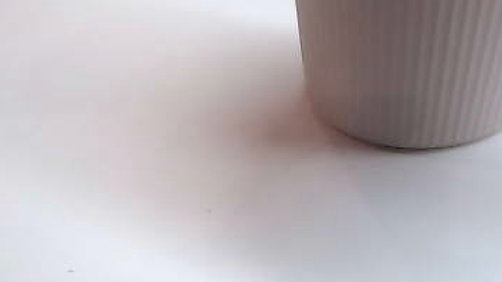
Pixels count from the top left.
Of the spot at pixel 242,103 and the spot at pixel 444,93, the spot at pixel 242,103 is lower.
